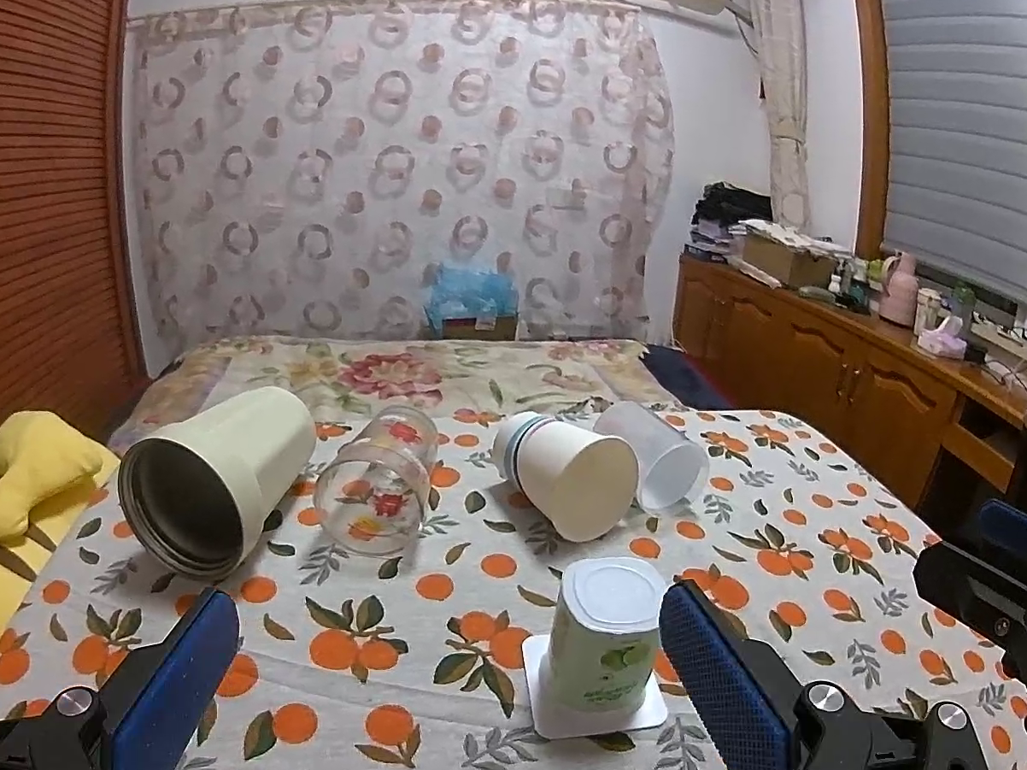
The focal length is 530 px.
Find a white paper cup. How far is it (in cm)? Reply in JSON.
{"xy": [571, 472], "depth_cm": 30.1}
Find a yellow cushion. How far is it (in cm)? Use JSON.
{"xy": [24, 549], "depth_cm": 41.4}
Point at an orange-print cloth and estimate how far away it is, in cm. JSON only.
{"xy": [418, 767], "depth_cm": 18.9}
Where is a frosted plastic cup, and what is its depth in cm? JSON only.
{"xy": [657, 458], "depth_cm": 32.8}
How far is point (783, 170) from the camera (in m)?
1.670
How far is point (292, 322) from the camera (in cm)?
217.1
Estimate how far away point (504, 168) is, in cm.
197.2
